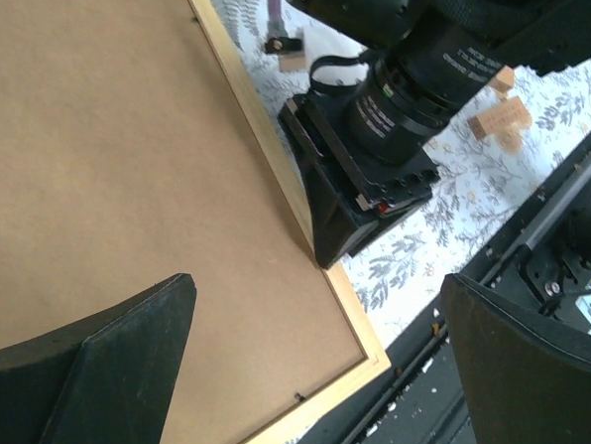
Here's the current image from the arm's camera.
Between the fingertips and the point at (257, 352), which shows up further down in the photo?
The point at (257, 352) is further down in the photo.
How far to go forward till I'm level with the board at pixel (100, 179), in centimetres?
Something like 13.4 centimetres.
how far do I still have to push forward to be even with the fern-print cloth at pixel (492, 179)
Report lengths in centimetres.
Approximately 24.4 centimetres.
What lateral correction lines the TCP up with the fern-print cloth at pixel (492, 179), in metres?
It comes to 0.178 metres right.
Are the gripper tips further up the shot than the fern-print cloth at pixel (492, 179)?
No.
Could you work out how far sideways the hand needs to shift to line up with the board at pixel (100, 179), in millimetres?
For the board at pixel (100, 179): 157 millimetres left.
